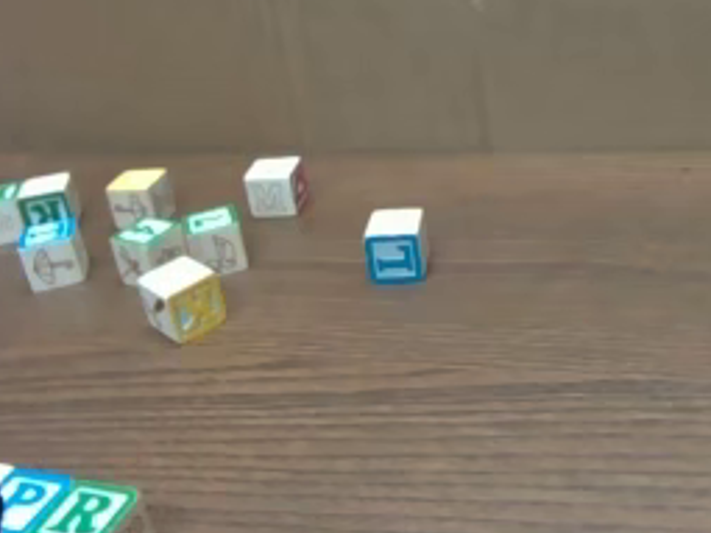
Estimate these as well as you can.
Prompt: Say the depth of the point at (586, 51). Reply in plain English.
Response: Relative to the camera, the point at (586, 51) sits at a depth of 0.582 meters.

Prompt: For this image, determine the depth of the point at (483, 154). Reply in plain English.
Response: Measured from the camera, the point at (483, 154) is 0.636 meters away.

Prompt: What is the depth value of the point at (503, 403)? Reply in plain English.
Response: Along the camera's viewing axis, the point at (503, 403) is 0.399 meters out.

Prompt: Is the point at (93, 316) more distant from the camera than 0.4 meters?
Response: Yes

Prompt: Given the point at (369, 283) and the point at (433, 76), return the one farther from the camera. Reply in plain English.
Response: In terms of distance to the camera, between the point at (369, 283) and the point at (433, 76) the larger belongs to the point at (433, 76).

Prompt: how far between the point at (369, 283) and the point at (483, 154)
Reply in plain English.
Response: The vector from the point at (369, 283) to the point at (483, 154) has a length of 0.175 meters.

